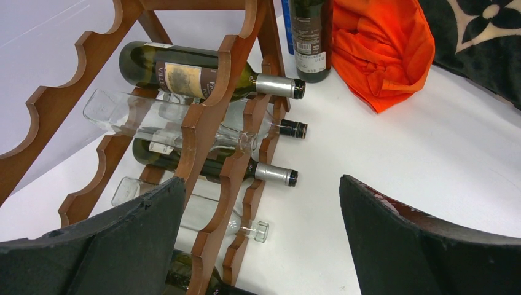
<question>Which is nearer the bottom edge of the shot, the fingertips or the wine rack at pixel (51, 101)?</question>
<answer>The fingertips.</answer>
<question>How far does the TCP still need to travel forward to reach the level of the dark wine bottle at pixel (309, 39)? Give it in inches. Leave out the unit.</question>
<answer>14</answer>
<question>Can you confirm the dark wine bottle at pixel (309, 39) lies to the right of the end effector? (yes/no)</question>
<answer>Yes.</answer>
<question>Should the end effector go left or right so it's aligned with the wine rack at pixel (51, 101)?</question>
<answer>left</answer>
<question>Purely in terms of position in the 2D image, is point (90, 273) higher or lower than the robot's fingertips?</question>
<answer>Lower.</answer>
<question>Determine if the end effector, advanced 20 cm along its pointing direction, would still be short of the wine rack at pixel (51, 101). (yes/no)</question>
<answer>No.</answer>
